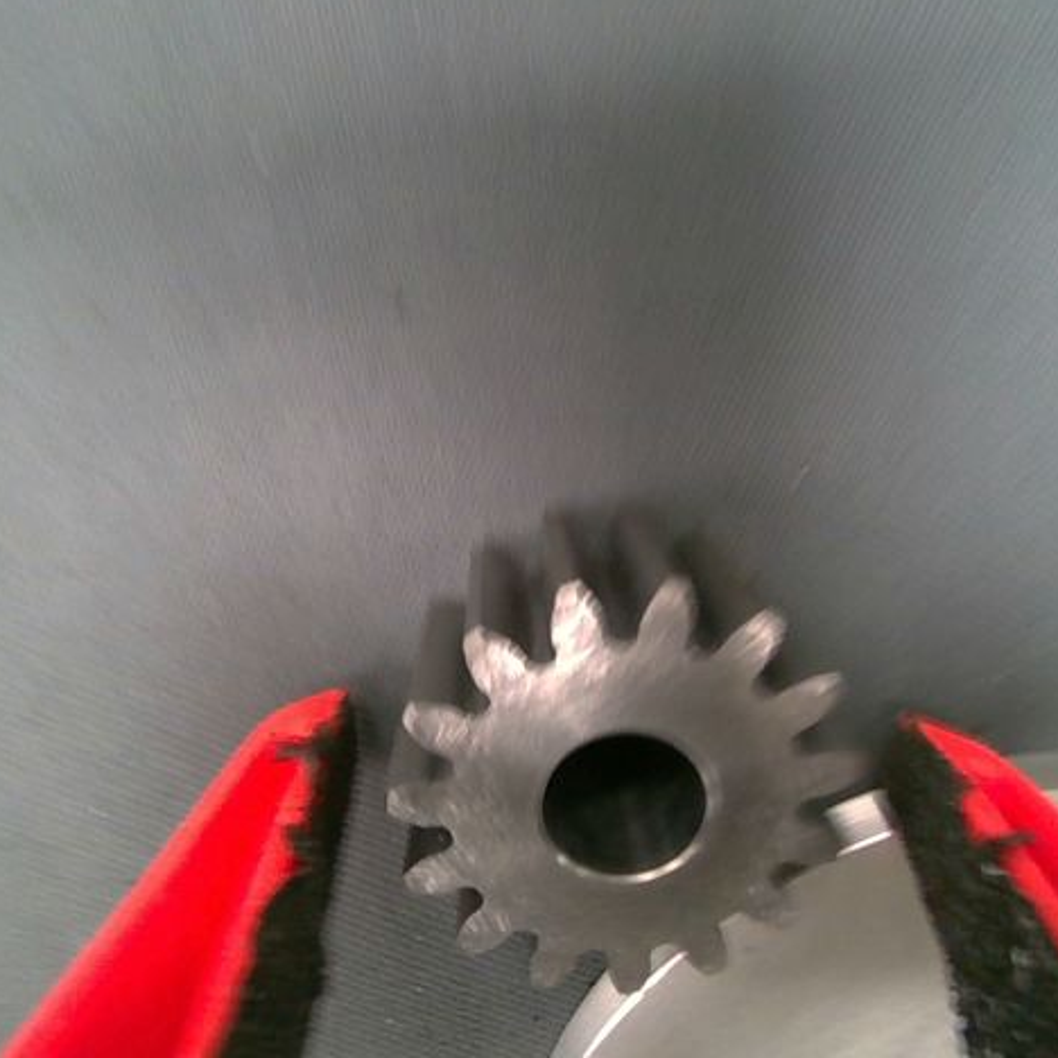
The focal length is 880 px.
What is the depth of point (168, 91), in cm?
8.0
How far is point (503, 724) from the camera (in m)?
0.073
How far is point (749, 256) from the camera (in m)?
0.088
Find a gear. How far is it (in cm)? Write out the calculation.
Location: (622, 796)
Edge pixels: (459, 933), (774, 618)
Size in the image = √((774 − 459)² + (933 − 618)²) = 445 px
Real size ≈ 4.0 cm
Depth = focal length × real size ÷ size in the image = 880 × 4.0 ÷ 445 = 7.9 cm
